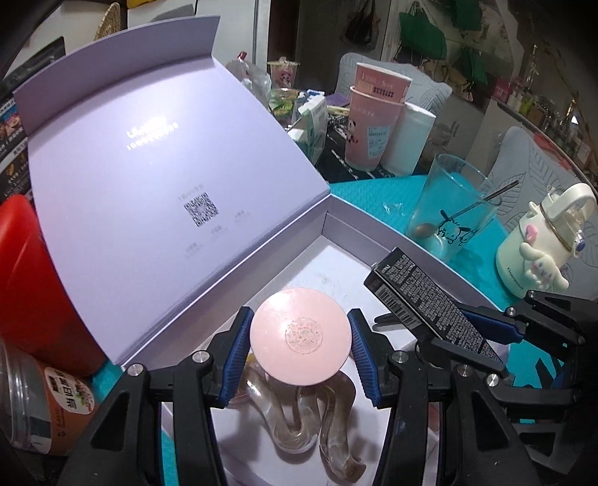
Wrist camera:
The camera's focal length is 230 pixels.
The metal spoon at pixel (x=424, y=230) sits 220 mm from the camera.
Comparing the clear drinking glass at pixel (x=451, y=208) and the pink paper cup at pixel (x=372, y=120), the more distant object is the pink paper cup.
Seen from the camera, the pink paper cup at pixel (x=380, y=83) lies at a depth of 231 mm.
